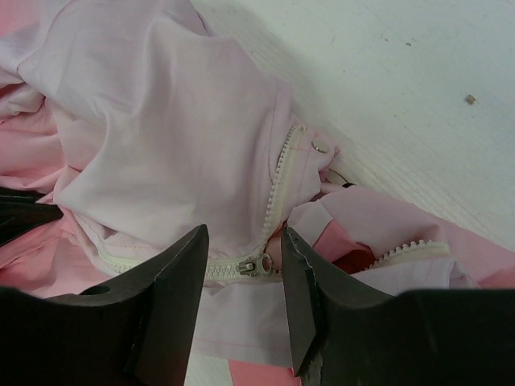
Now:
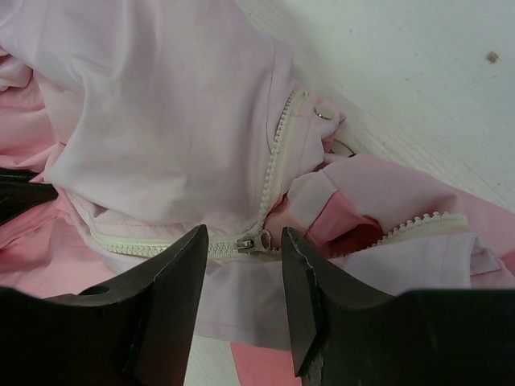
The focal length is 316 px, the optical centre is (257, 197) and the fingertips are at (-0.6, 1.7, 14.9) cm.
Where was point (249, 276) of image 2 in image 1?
[250, 296]
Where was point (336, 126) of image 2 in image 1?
[331, 158]
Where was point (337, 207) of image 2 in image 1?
[333, 234]
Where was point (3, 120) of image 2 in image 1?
[14, 143]
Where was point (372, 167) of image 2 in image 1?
[365, 198]
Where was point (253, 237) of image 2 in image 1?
[255, 260]
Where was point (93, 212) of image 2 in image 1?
[103, 234]
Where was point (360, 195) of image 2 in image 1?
[354, 224]
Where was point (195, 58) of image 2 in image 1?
[204, 96]
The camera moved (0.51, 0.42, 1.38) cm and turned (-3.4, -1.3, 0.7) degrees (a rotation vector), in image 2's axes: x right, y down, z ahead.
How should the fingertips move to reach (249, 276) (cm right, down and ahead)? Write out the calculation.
In image 1: (250, 296)
Lens distortion: small
With the camera's turn undone = (250, 296) rotated by (3.4, 1.3, -0.7) degrees = (258, 276)
Disparity in x = 258 - 249 = 9 px, too small to triangulate
Estimated depth ≈ 15.8 cm
Right of the camera = (x - centre x) · depth / focal length = (249 - 257) · 15.8 / 316 = -0.4 cm
Down from the camera = (y - centre y) · depth / focal length = (276 - 197) · 15.8 / 316 = 4.0 cm
Offset = (right, down, depth) - fingertips = (-0.4, 4.0, 15.8) - (-0.6, 1.7, 14.9) = (0.2, 2.3, 0.9) cm
Between the fingers? no
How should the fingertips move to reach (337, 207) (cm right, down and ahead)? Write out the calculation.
In image 1: (333, 234)
Lens distortion: small
With the camera's turn undone = (333, 234) rotated by (3.4, 1.3, -0.7) degrees = (341, 214)
Disparity in y = 214 - 207 = 7 px, too small to triangulate
Estimated depth ≈ 14.2 cm
Right of the camera = (x - centre x) · depth / focal length = (337 - 257) · 14.2 / 316 = 3.6 cm
Down from the camera = (y - centre y) · depth / focal length = (207 - 197) · 14.2 / 316 = 0.4 cm
Offset = (right, down, depth) - fingertips = (3.6, 0.4, 14.2) - (-0.6, 1.7, 14.9) = (4.2, -1.3, -0.7) cm
Between the fingers? maybe
